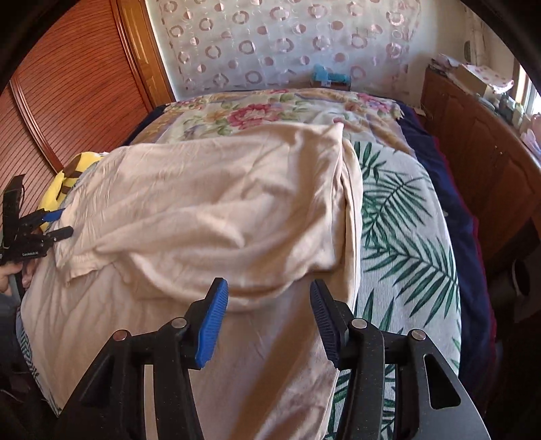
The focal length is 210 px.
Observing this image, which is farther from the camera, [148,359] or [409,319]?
[409,319]

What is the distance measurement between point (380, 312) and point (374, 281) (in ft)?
0.136

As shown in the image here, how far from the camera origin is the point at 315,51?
4.096 feet

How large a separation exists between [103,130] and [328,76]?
5.565ft

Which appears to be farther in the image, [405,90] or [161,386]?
[405,90]

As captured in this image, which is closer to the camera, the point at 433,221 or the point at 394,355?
the point at 394,355

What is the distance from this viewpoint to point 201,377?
0.196m

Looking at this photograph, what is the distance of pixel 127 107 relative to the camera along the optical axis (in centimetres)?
81.1

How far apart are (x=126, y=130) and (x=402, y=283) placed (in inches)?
51.18

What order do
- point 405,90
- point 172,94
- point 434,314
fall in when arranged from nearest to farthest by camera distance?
point 434,314 < point 405,90 < point 172,94

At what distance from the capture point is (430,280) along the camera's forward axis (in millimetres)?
221

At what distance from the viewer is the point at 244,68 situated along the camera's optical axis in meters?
1.465

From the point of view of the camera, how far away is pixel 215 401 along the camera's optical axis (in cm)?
17.5

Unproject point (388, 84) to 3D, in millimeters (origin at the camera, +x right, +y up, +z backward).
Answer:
(1025, 1277, -1282)

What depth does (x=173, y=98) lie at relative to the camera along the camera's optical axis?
168.1 centimetres

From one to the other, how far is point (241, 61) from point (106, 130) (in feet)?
4.370

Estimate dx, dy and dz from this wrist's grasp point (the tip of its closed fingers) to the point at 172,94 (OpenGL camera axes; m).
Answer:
(-1.000, 1.429, -1.513)

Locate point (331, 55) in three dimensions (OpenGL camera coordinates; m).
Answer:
(0.508, 1.456, -1.242)

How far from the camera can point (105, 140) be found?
2.420 ft

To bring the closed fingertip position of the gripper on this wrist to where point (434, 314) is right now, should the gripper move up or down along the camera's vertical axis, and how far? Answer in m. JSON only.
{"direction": "down", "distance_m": 0.071}

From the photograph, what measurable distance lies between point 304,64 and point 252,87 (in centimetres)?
53.8

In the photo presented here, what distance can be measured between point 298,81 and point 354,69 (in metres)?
0.518

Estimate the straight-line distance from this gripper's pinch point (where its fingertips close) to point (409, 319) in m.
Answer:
0.198

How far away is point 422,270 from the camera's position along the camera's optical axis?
231 millimetres

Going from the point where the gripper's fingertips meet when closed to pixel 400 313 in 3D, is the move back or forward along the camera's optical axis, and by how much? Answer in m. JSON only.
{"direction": "forward", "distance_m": 0.080}

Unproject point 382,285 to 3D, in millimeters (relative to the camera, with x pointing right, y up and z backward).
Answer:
(142, -68, -234)

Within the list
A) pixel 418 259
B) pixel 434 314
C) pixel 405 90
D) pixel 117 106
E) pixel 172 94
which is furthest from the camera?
pixel 172 94
